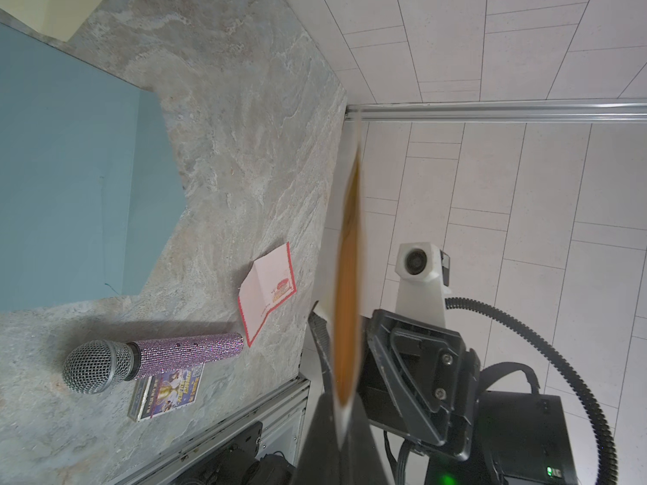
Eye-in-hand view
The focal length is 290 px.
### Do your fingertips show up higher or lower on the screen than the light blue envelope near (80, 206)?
The fingertips are lower in the picture.

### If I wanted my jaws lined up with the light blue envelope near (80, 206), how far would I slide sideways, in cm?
25.8 centimeters left to line up with the light blue envelope near (80, 206).

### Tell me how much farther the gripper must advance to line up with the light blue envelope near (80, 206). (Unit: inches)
I'd say 8.1 inches.

